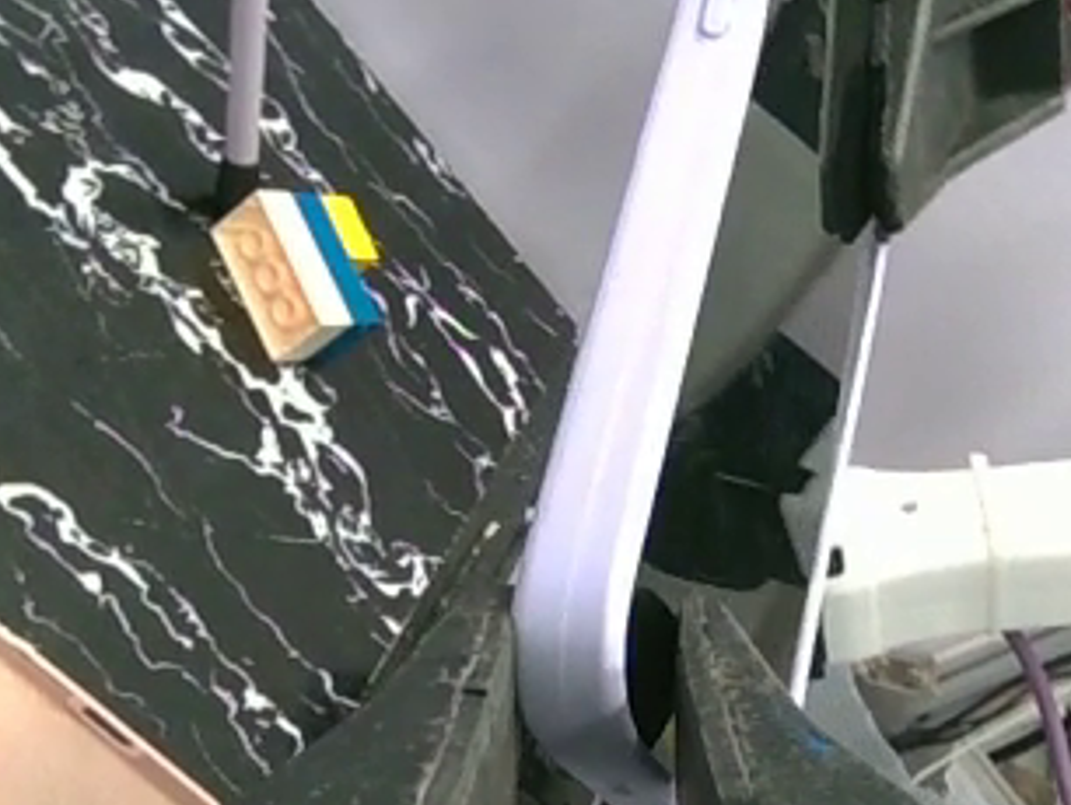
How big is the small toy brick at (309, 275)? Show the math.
True size ≈ 7.1 cm
Edges: (267, 189), (343, 342)
Size in pixels = sqrt((343 - 267)^2 + (342 - 189)^2) = 171 px
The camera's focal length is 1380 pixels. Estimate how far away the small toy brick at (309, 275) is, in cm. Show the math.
Distance = focal length * true size / size in pixels = 1380 * 7.1 / 171 = 57.3 cm
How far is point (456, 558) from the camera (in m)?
0.593
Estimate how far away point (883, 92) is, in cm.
21.4
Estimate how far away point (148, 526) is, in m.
0.471
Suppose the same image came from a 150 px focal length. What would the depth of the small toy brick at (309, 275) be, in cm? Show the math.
Distance = focal length * true size / size in pixels = 150 * 7.1 / 171 = 6.2 cm
